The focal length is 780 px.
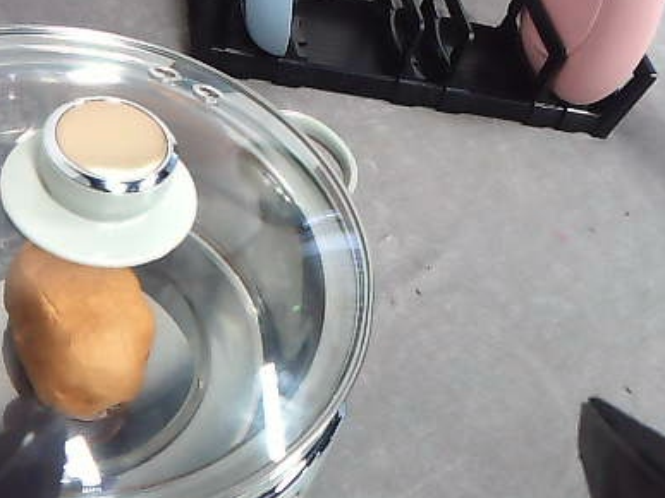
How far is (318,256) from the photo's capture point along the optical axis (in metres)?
0.37

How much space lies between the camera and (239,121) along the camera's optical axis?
389 mm

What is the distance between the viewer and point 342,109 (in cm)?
64.8

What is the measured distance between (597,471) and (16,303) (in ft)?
0.97

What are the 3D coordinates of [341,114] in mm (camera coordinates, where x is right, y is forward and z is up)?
(7, 643, 112)

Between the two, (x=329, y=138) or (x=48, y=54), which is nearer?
(x=48, y=54)

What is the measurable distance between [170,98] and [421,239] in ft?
0.86

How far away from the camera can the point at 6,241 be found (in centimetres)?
41.0

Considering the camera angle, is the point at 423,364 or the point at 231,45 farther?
the point at 231,45

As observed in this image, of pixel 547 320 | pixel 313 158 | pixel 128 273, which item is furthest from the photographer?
pixel 547 320

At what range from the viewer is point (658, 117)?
814mm

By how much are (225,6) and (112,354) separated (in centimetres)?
33.7

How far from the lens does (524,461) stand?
49.6 cm

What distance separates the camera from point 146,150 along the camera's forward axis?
27.9 cm

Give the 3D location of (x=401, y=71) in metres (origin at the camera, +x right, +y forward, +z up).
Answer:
(0.059, 0.665, 0.152)

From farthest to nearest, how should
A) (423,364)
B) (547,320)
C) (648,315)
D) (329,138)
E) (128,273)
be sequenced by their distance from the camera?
(648,315) → (547,320) → (423,364) → (329,138) → (128,273)

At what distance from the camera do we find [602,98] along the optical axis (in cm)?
69.1

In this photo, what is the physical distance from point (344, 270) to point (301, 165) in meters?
0.07

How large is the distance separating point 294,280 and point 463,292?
20.5 cm

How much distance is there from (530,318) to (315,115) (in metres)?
0.23

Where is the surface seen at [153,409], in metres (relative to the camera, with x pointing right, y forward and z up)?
(-0.093, 0.407, -0.083)

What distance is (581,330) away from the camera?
58.5 cm

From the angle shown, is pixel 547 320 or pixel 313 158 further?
pixel 547 320
